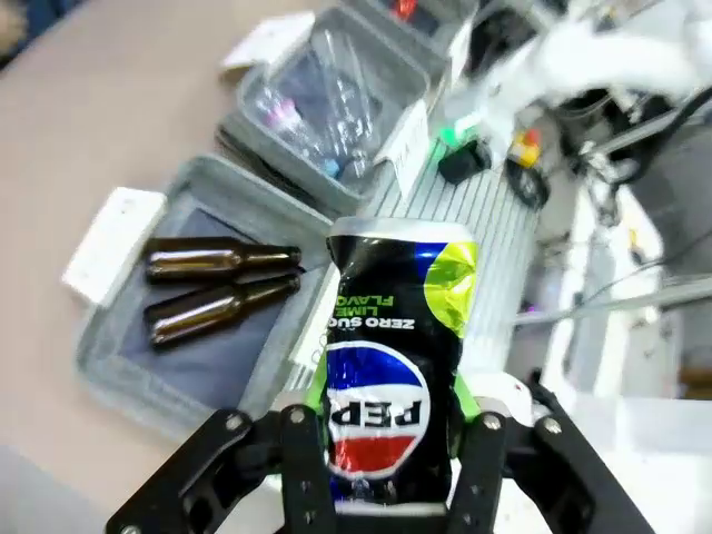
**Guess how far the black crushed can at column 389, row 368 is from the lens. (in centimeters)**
Approximately 11.5cm

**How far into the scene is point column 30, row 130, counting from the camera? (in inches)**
Approximately 15.8in

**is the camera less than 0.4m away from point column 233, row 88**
No

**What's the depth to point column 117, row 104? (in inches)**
Approximately 19.2in

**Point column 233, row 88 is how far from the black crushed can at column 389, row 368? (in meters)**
Approximately 0.623m

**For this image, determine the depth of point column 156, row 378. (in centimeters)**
Approximately 41.4cm

